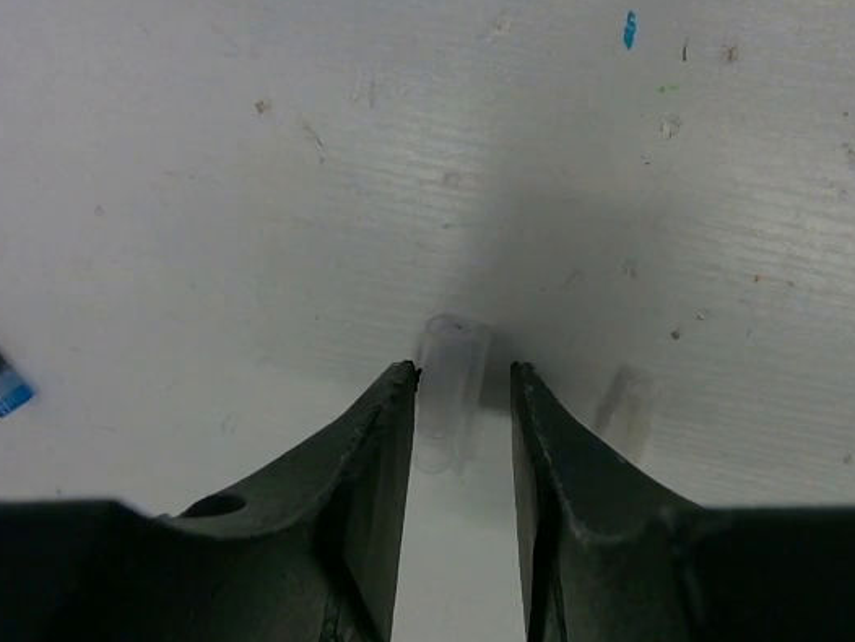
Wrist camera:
> How far in front of the end effector tip, along its axis, is the small whitish pen cap at (455, 342)? Use a full sentence.
The fingertips would draw level with the small whitish pen cap at (455, 342) after a forward move of 0.7 cm.
> How far do I need to slide sideways to line up with the small whitish pen cap at (455, 342)? Use a full sentence.
Taken left-right from the claw, the small whitish pen cap at (455, 342) is located 0.4 cm left.
